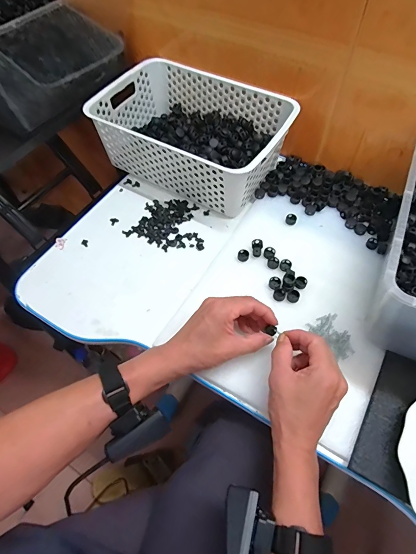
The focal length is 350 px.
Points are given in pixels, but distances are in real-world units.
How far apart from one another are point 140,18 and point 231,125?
0.248 meters

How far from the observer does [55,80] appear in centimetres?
57.8

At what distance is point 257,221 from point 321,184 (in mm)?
136

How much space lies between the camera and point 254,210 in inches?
22.95

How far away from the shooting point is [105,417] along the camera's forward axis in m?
0.373

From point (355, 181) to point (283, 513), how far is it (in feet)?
1.672

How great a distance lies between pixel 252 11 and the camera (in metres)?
0.545

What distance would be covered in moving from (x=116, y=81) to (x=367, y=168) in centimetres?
46.0

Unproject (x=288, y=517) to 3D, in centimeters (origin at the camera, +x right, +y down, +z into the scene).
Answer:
(7.4, 22.2, 32.1)

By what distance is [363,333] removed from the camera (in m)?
0.462

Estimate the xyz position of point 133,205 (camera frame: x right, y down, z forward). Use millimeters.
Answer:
(-128, -123, 604)

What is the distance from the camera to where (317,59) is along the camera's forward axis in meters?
0.533

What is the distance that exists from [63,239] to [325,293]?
416 mm

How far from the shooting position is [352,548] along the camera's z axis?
891 millimetres

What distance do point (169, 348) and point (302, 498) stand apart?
0.202 meters

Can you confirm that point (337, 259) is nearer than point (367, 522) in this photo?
Yes

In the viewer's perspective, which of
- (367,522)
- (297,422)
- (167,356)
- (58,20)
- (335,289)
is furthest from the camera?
(367,522)

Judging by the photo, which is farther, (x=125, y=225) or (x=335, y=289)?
(x=125, y=225)

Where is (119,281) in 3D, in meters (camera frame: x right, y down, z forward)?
(-0.135, 0.007, 0.533)

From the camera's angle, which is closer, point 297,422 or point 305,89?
point 297,422

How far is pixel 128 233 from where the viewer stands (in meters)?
0.571

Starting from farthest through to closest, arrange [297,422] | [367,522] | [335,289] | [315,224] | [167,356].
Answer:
[367,522]
[315,224]
[335,289]
[167,356]
[297,422]

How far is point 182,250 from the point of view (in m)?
0.554
